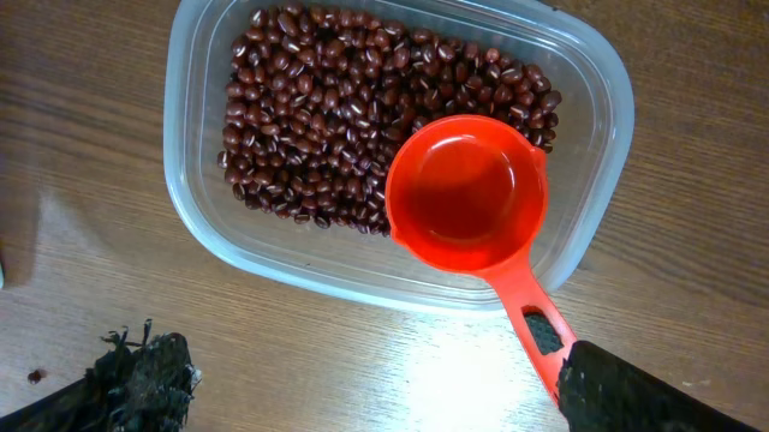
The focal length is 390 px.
Q: Relative to my fingertips, how far to the side is the orange scoop in centimeters? Answer in JSON. Positive means right.
A: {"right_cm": 3.4}
Q: If I'm looking through this camera, how far away is the orange scoop in centimeters? Answer in JSON.
A: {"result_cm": 15.7}
Q: How big a vertical shift, in the gripper's frame, aims the gripper at the orange scoop in centimeters? Answer in JSON. Count down as positive.
A: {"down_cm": -1.4}
